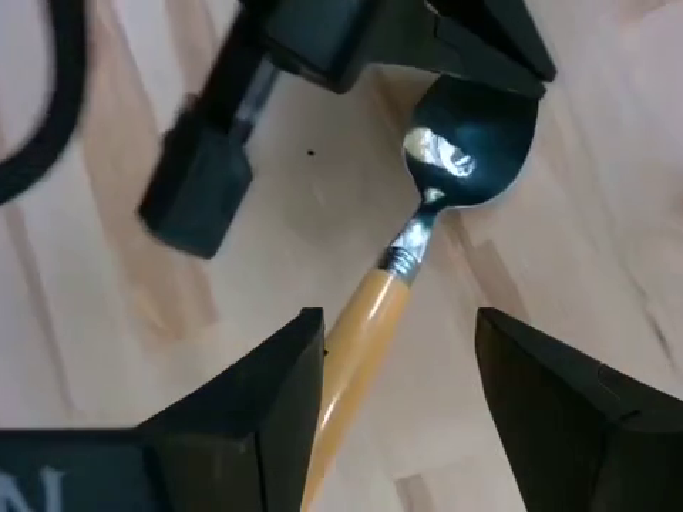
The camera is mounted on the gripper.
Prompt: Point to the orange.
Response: I don't see the orange anywhere in the frame.

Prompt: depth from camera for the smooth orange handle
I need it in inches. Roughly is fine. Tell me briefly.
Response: 5 in, roughly.

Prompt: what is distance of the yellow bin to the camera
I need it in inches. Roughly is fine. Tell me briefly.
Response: The camera can't see the yellow bin from here.

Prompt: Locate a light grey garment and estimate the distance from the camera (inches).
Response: There isn't a light grey garment in this view.

